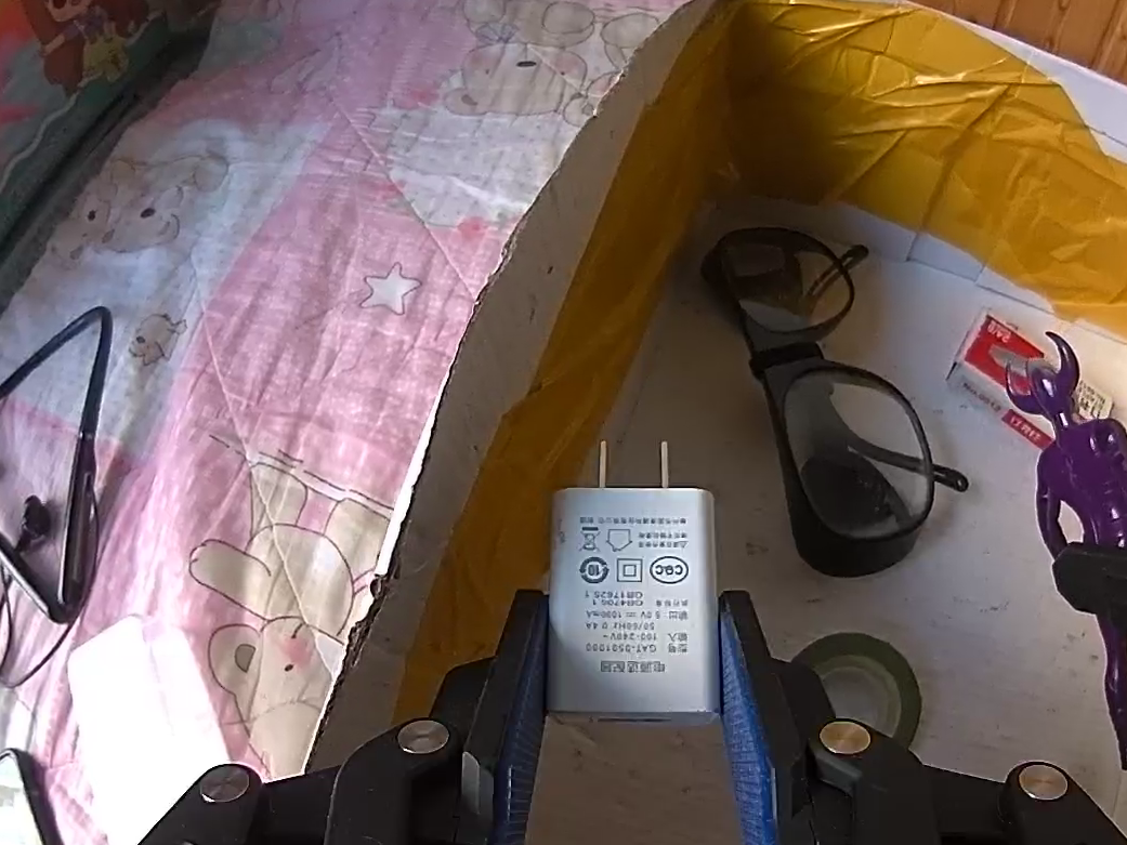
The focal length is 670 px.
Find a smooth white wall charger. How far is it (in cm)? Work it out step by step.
Position in the image: (633, 650)
Opposite edges: (632, 720), (637, 488)
Size in pixels = sqrt((637 - 632)^2 + (720 - 488)^2) = 232 px
Actual size: about 4.1 cm
Depth = focal length * actual size / size in pixels = 670 * 4.1 / 232 = 11.8 cm
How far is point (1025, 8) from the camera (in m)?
0.352
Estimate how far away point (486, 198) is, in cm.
29.6
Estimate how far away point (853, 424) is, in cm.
23.0
